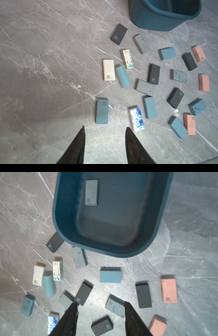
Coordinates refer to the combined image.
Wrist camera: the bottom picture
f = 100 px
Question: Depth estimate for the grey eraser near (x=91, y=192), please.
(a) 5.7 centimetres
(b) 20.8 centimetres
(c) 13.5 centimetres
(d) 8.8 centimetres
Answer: (b) 20.8 centimetres

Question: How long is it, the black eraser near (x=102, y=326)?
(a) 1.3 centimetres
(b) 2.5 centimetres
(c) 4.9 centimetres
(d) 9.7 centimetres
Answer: (c) 4.9 centimetres

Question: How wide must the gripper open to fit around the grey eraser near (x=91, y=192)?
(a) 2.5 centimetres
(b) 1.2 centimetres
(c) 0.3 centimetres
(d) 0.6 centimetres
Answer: (a) 2.5 centimetres

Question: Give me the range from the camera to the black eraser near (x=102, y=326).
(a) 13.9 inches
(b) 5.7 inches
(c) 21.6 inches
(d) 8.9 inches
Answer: (d) 8.9 inches

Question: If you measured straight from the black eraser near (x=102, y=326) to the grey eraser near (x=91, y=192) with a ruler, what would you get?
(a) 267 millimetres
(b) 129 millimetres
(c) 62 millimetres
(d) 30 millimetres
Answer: (a) 267 millimetres

